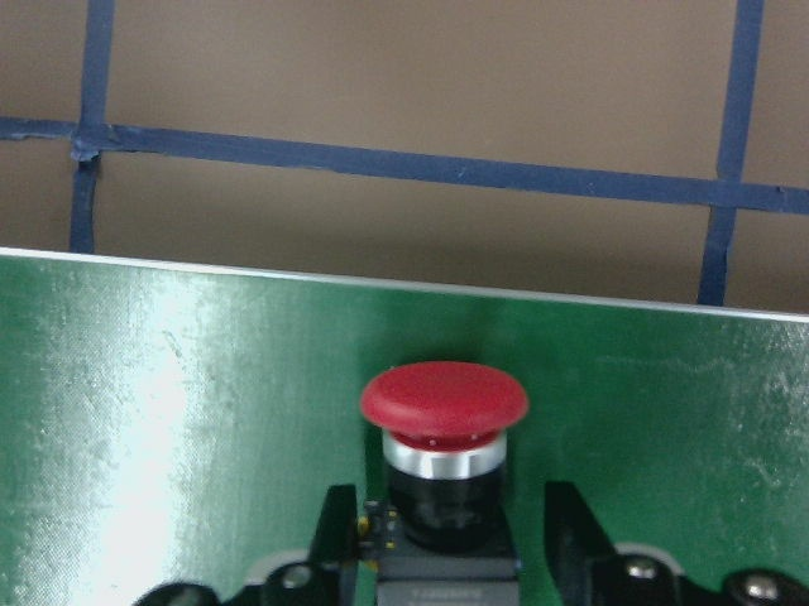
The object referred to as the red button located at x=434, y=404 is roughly 4.0 centimeters long.
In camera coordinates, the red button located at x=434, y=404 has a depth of 13.8 centimeters.
